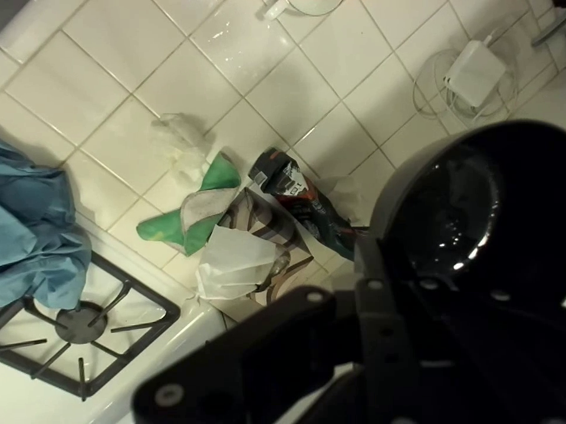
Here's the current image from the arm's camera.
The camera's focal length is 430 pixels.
[request] What's the z-distance of the white charger from the camera? A rough figure will do.
[reply] 29 inches
[request] Tell me how far into the scene the green-and-grey cloth sits, measured from the camera. A rough figure will do.
[reply] 28 inches
